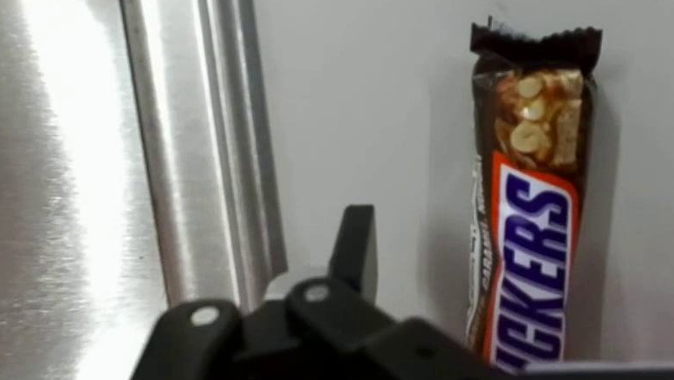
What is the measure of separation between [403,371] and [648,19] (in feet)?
0.424

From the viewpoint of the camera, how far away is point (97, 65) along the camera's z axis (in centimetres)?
28.4

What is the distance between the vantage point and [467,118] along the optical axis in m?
0.175

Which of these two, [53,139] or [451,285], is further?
[53,139]

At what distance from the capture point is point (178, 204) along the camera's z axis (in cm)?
19.1

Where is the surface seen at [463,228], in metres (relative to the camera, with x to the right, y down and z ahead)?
(0.037, 0.011, 0.183)

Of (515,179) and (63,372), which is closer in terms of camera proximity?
(515,179)

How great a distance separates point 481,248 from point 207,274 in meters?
0.080

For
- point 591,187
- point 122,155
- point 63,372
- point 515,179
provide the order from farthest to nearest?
point 63,372
point 122,155
point 591,187
point 515,179

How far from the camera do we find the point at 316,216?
0.613ft

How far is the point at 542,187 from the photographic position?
0.500ft

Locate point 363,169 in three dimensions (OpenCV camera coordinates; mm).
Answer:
(8, -6, 182)

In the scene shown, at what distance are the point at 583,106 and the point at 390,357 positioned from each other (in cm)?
9.1

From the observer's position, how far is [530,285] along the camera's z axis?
0.159 m

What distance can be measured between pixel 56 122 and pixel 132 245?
0.063m

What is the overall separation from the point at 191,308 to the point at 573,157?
0.314 ft

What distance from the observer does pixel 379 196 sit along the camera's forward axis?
18.3 cm

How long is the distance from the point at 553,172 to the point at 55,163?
230mm

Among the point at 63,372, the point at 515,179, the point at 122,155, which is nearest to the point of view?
the point at 515,179

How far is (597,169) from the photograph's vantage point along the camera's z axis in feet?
0.573

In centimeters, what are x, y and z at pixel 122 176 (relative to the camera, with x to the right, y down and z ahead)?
(-9.3, -0.6, 29.6)

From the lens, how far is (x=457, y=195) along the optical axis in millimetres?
181
